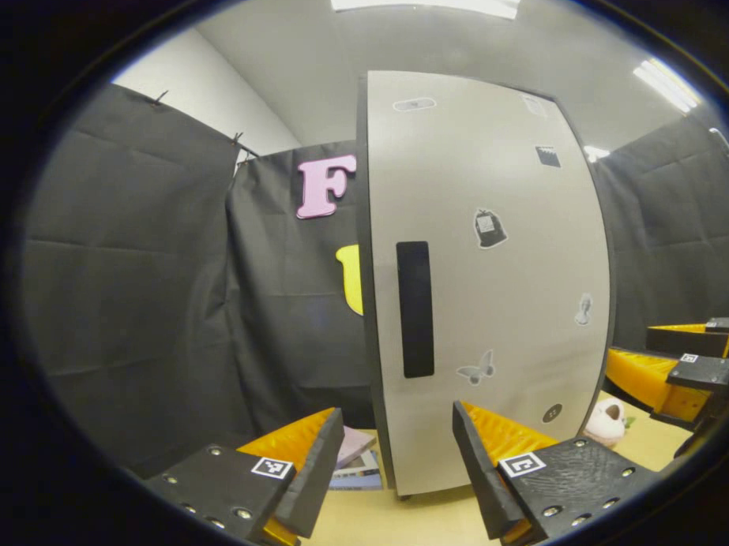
Q1. I'd like the distance from the camera to the spot at pixel 329,345.
A1. Depth: 94.4 cm.

Q2. distance from camera to the spot at pixel 219,349?
A2. 87.3 cm or so.

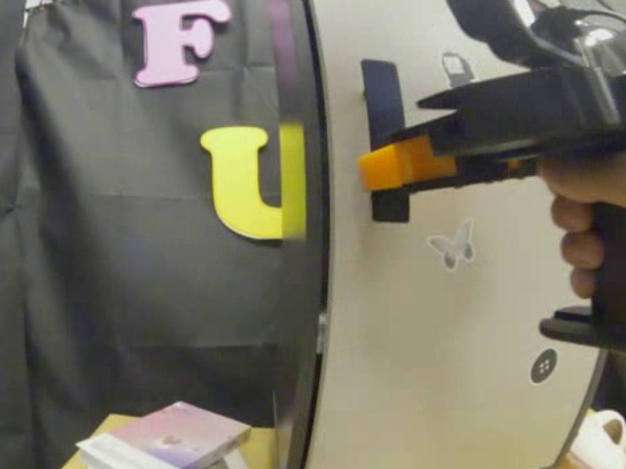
Q3. I'd like the distance from the camera to the spot at pixel 307,338.
A3. Depth: 42.2 cm.

Q4. distance from camera to the spot at pixel 6,6?
A4. 78.5 cm or so.

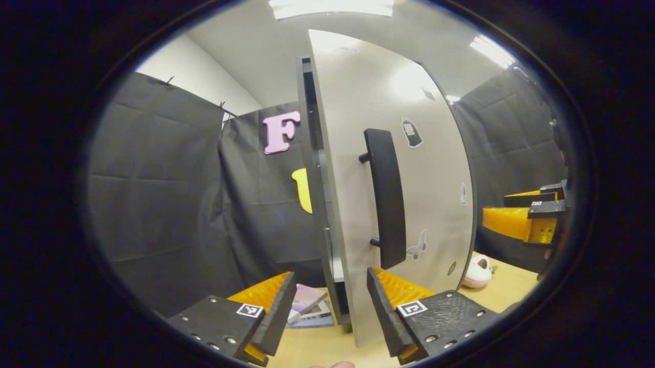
Q5. I'd like the distance from the camera to the spot at pixel 232,273.
A5. Depth: 78.1 cm.

Q6. distance from camera to the spot at pixel 211,117?
A6. 84.0 cm or so.

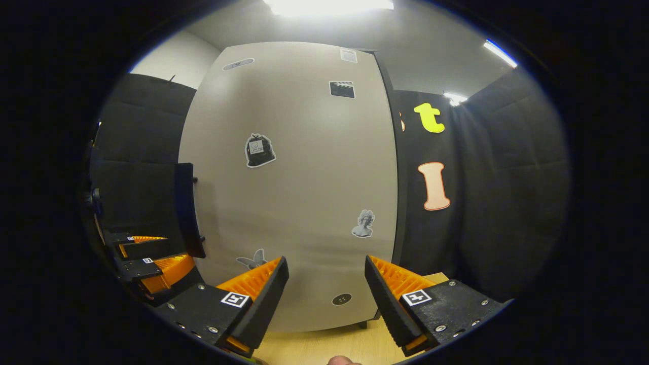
Q7. I'd like the distance from the camera to the spot at pixel 422,166.
A7. Depth: 76.5 cm.

Q8. distance from camera to the spot at pixel 425,262?
A8. 68.2 cm or so.

